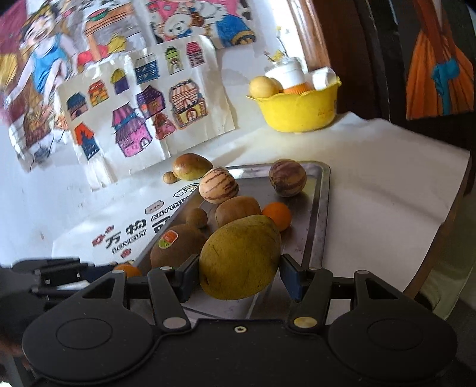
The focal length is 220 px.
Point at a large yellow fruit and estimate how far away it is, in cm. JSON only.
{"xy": [240, 257], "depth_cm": 12.1}
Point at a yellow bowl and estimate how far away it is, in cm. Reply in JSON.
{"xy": [311, 110], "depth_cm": 39.7}
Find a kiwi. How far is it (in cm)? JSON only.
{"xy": [182, 241], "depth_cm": 20.1}
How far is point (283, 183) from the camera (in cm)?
26.4
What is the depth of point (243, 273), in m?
0.12
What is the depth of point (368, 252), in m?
0.18
